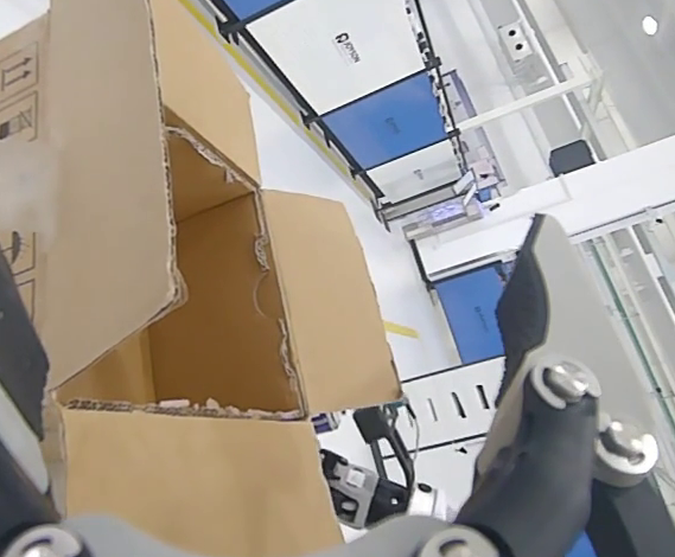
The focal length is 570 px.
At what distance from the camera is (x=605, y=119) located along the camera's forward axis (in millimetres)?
6473

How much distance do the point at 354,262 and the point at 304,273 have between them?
88 millimetres

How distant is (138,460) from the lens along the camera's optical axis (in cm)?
28.7

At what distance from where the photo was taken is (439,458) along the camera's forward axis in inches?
126.37

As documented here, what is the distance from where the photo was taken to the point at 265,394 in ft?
1.793

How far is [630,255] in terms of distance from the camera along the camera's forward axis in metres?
6.909

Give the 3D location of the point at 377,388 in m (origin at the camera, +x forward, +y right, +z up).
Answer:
(0.611, 0.040, -0.110)

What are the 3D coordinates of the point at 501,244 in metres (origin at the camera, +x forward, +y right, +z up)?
(5.692, 1.548, 0.341)

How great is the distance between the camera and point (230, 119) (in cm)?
53.1

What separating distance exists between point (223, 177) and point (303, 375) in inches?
7.81

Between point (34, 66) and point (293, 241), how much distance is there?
0.343 m

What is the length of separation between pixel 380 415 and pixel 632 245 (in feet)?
23.217

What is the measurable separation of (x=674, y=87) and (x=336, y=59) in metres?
4.424

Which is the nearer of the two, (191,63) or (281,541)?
(281,541)

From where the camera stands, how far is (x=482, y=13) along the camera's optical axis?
20.888 feet

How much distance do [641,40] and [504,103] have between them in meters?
1.578

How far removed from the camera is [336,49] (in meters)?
3.560

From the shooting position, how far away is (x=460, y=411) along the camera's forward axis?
3201 mm

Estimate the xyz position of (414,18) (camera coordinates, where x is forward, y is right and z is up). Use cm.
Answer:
(343.1, 49.3, 161.7)
